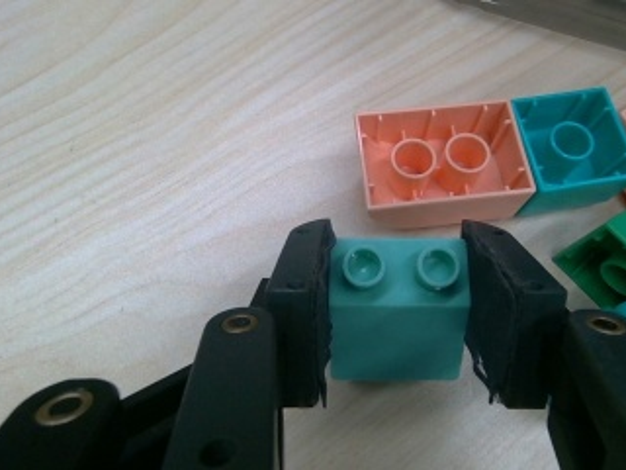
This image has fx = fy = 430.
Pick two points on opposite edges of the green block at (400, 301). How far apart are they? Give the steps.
True size ≈ 3.3 cm
Edge pixels: (400, 239), (400, 378)
Size in pixels = 378 - 239 = 139 px
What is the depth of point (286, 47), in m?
0.163
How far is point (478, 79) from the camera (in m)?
0.160
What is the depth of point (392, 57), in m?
0.162
